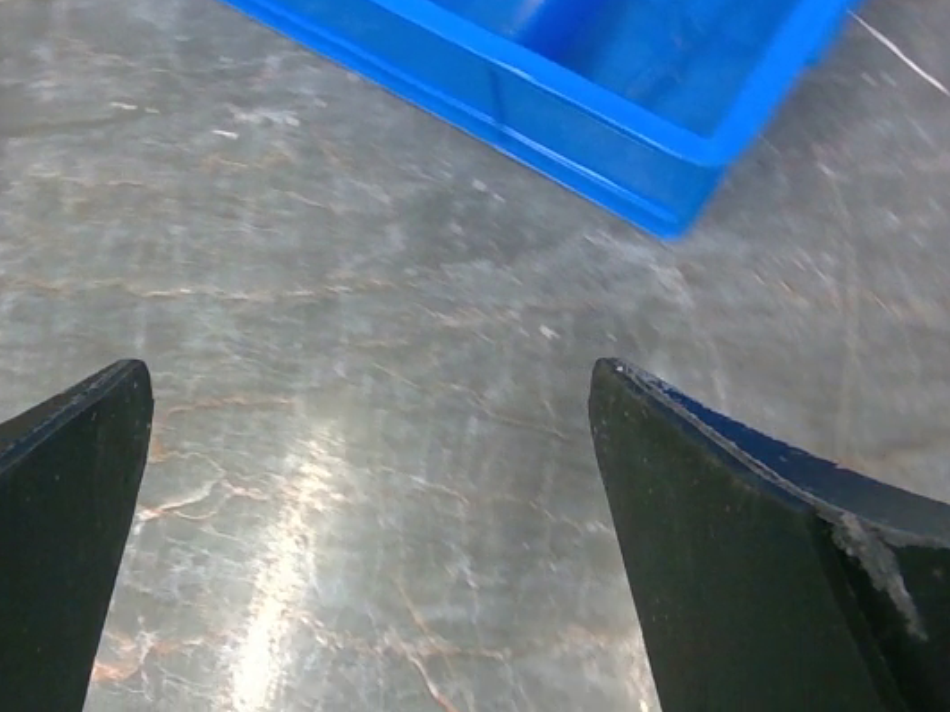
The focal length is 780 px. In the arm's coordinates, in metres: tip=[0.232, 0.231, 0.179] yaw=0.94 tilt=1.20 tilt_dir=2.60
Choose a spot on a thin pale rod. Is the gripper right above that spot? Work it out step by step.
Thin pale rod: pixel (900, 54)
Going straight down, the gripper lands at: (469, 455)
Error right in the picture ≈ 0.185 m
Error up in the picture ≈ 0.159 m
Picture right, in the arm's axes = (cos(yaw), sin(yaw)) = (cos(0.94), sin(0.94)) = (0.590, 0.808)
Picture up, in the arm's axes = (-sin(yaw), cos(yaw)) = (-0.808, 0.590)
Move = error right × picture right + error up × picture up = 0.185 × (0.590, 0.808) + 0.159 × (-0.808, 0.590) = (-0.019, 0.243) m
Goal = tip + move = (0.232, 0.231) + (-0.019, 0.243) = (0.213, 0.474) m
Distance to move = √((-0.019)² + 0.243²) = 0.244 m
Lined up (within 0.02 m)? 0.244 ≥ 0.02, so no
